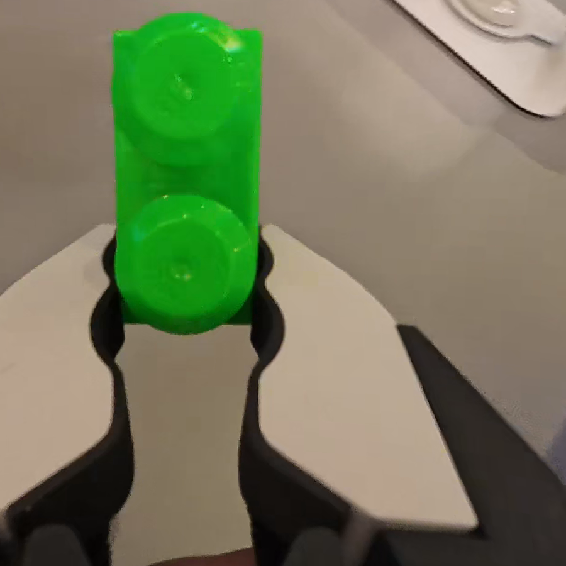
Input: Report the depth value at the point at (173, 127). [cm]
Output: 8.6 cm
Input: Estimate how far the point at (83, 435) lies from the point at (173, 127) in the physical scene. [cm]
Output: 5.3 cm
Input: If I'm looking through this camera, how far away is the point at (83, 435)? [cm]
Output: 6.8 cm
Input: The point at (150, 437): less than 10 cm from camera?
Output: no
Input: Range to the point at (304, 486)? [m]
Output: 0.069 m
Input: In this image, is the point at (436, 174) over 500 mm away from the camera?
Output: no
